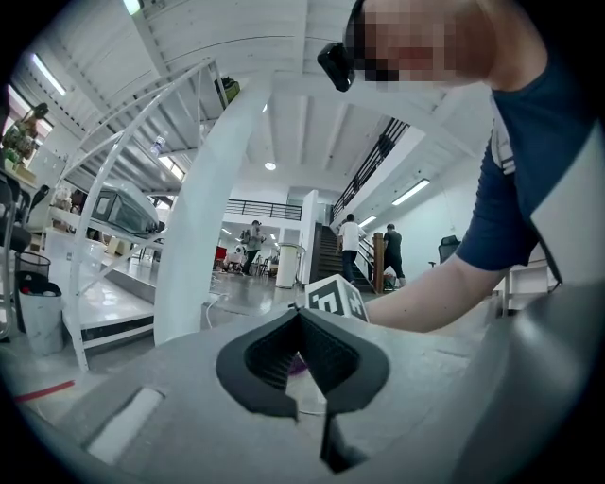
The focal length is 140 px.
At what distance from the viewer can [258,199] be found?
21.609 ft

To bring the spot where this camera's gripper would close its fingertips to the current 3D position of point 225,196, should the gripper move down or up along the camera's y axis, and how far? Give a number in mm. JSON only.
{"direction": "up", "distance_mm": 352}

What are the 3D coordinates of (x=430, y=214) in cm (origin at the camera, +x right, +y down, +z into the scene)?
(302.9, -60.1, 263.5)

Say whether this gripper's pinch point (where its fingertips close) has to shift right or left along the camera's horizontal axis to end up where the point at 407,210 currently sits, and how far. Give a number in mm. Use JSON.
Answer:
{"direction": "right", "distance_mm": 2991}

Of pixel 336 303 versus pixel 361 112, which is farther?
pixel 361 112

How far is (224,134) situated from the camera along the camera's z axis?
2.631 feet

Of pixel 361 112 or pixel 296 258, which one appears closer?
pixel 296 258

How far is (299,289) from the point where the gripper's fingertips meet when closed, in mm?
2355

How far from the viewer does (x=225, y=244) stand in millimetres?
6723

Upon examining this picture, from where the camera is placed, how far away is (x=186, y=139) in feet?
2.687

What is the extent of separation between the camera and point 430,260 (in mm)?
2565

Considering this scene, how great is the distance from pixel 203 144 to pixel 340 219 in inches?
200.91

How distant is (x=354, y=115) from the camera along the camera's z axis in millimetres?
3864

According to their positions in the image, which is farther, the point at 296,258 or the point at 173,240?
the point at 296,258

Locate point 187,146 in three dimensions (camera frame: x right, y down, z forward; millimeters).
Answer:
(-946, -789, 885)

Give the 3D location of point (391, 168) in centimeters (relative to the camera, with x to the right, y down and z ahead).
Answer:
(184.4, -144.1, 243.3)

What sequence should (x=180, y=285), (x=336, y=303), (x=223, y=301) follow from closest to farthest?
(x=336, y=303)
(x=180, y=285)
(x=223, y=301)

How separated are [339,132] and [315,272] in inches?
208.72

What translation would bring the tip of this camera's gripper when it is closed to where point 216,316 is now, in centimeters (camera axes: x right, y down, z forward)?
(-50.1, 39.4, 59.8)

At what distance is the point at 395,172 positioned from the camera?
2.442 metres

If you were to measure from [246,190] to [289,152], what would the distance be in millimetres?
2767

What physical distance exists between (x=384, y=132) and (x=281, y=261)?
3.875 metres

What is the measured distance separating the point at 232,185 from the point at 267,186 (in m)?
6.252

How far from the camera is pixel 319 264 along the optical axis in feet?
11.029

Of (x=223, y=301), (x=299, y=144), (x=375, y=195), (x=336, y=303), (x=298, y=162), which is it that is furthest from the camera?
(x=298, y=162)

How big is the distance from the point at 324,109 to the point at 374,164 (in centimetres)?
278.4

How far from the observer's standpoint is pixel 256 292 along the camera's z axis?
60.89 inches
